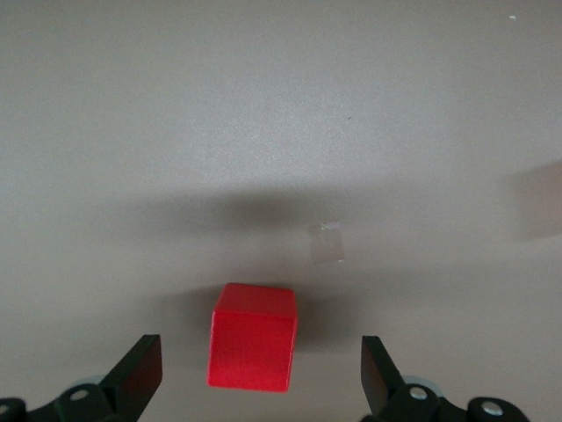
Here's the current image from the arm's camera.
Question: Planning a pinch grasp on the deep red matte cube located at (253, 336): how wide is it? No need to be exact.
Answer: 0.05 m

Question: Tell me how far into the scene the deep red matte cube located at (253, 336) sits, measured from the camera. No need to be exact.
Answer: 0.20 m

